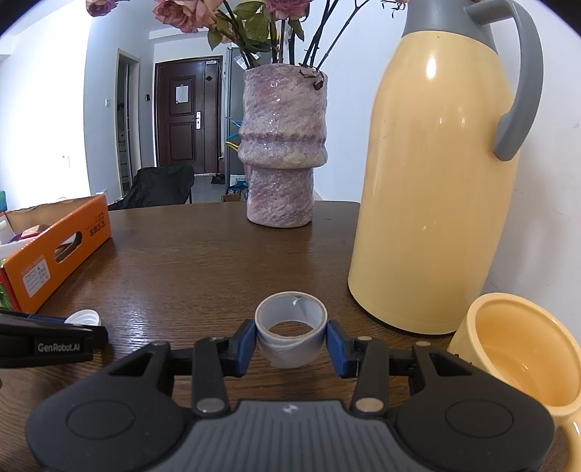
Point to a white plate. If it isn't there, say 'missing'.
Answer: missing
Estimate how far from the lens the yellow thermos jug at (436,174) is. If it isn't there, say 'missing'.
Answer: approx. 6.3 inches
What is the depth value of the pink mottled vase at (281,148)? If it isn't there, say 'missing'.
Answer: approx. 13.3 inches
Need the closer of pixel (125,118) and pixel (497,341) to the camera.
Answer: pixel (497,341)
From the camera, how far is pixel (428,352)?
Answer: approx. 3.2 inches
